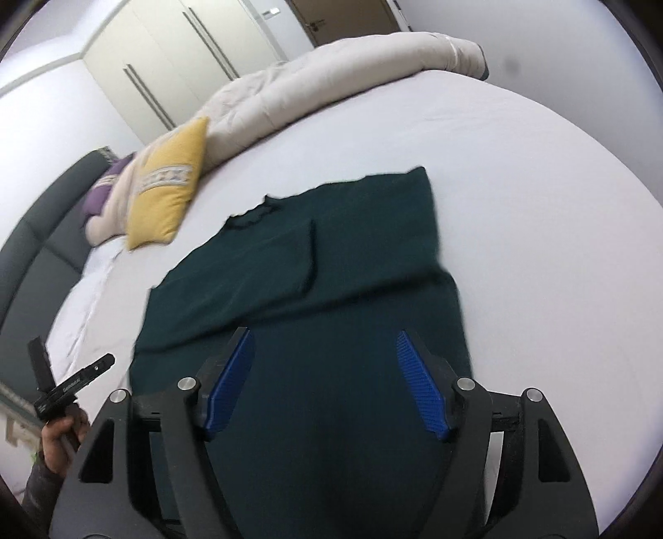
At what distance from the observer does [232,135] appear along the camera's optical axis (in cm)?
70.5

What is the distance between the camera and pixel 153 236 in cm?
64.9

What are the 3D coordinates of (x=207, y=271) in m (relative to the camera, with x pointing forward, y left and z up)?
(0.345, 0.168, 0.001)

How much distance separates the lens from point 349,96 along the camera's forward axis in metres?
0.617

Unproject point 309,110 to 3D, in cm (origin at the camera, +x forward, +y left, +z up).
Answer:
(65.6, 4.3, 48.2)

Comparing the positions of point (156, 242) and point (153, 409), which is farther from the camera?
point (156, 242)

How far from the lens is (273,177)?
1.554 ft

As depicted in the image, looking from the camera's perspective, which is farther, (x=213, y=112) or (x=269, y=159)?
(x=213, y=112)

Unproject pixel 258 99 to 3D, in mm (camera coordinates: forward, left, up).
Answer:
(651, 204, 539)

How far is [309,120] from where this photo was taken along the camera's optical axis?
2.037 ft

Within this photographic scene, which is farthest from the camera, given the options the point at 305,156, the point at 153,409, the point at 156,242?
the point at 156,242

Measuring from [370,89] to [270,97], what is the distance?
0.297 metres

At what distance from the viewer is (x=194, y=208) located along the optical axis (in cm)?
62.4

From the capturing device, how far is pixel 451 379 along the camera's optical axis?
0.077 metres

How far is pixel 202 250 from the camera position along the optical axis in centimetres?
41.1

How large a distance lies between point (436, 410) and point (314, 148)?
501mm

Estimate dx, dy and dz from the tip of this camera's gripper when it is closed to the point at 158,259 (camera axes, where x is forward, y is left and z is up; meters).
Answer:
(0.416, 0.415, 0.066)

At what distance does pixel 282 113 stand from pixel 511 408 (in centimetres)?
81.2

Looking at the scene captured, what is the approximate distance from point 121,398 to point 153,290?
44.1 centimetres

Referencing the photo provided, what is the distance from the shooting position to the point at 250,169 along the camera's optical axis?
582mm

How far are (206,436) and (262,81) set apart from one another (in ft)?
3.791

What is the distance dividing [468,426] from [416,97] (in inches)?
22.45

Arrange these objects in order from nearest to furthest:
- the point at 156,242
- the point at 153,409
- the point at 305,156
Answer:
the point at 153,409 → the point at 305,156 → the point at 156,242

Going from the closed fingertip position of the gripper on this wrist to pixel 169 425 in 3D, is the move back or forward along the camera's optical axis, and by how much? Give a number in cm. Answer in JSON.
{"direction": "back", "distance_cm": 7.5}

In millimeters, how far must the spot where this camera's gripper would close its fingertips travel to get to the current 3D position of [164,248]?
609

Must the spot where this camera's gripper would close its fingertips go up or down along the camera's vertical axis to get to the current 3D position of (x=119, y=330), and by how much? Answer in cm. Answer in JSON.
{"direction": "down", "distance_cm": 10.3}

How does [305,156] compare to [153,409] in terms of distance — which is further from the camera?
[305,156]
